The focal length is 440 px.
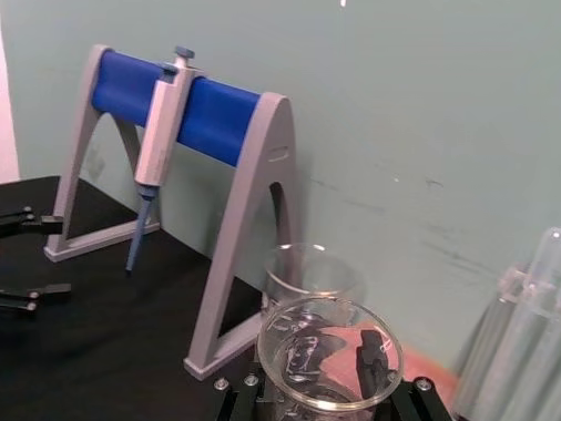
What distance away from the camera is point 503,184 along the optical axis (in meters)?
0.352

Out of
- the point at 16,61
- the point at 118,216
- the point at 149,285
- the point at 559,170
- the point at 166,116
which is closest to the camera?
the point at 559,170

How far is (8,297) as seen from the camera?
0.344m

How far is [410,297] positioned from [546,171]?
17.7 cm

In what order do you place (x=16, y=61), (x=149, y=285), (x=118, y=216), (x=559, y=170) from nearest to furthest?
1. (x=559, y=170)
2. (x=149, y=285)
3. (x=118, y=216)
4. (x=16, y=61)

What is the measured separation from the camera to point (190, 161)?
61.9 centimetres

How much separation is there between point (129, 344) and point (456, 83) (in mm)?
405

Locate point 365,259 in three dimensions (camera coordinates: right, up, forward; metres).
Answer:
(0.091, -0.053, 0.463)

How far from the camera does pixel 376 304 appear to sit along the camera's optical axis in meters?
0.467

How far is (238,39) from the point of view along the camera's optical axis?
0.503 metres

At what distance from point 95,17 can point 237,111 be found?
43.2cm

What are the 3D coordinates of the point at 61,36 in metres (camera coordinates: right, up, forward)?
(-0.380, 0.304, 0.769)

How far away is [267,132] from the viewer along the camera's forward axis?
0.375 m

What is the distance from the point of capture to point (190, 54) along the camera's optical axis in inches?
16.33

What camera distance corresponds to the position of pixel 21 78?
0.919m

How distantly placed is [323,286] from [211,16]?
0.345m

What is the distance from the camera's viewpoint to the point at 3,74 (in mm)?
957

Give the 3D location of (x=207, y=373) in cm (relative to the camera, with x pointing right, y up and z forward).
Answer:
(-7.1, -16.1, 43.3)

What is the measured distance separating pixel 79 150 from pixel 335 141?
0.320m

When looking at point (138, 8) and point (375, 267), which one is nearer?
point (375, 267)

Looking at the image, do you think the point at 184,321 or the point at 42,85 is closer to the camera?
the point at 184,321

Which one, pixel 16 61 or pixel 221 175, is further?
pixel 16 61

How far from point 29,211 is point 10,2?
683 mm
